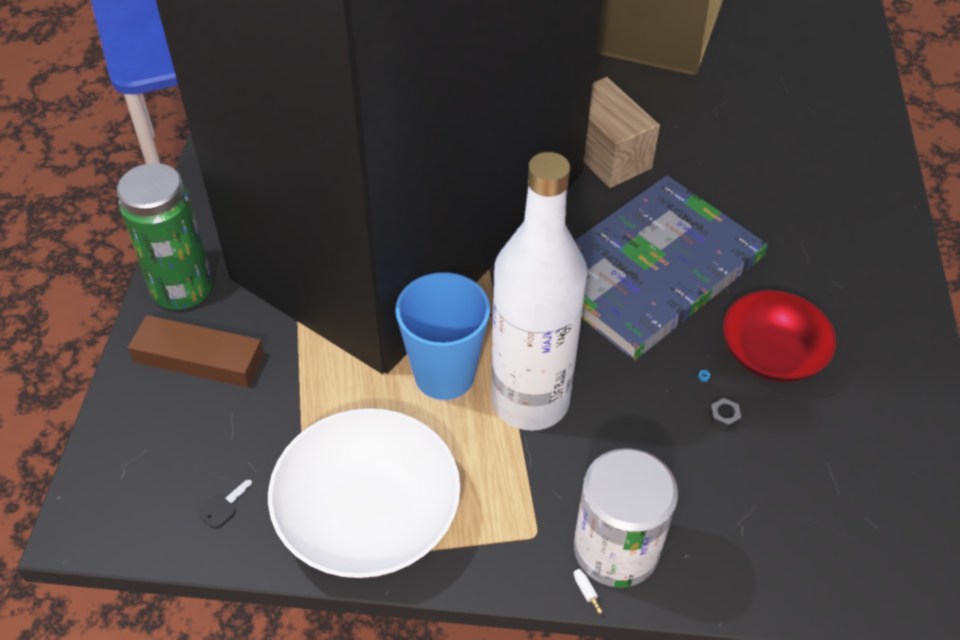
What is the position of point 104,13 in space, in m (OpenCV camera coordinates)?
(-0.750, -0.612, 2.136)

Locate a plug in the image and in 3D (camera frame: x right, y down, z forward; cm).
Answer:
(587,588), at (9.0, 22.5, 89.6)

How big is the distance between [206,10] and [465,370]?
384 mm

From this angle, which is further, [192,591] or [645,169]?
[645,169]

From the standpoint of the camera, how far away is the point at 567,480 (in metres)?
0.972

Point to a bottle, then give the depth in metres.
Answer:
(537, 305), 0.859 metres

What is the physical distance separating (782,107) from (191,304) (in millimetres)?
733

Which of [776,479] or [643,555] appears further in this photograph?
[776,479]

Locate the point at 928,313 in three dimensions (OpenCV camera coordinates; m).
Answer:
(0.460, -0.007, 1.098)

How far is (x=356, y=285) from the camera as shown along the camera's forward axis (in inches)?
37.59

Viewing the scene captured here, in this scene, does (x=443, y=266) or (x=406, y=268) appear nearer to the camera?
(x=406, y=268)

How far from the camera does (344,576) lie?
34.31 inches

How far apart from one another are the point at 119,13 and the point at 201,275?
4.221ft

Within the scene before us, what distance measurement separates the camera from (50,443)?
2048 millimetres

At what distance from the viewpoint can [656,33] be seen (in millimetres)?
1275

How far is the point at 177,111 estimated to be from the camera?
264.8 centimetres

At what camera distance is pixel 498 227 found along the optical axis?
109.4 centimetres

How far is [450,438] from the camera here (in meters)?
0.997

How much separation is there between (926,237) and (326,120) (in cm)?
70.0
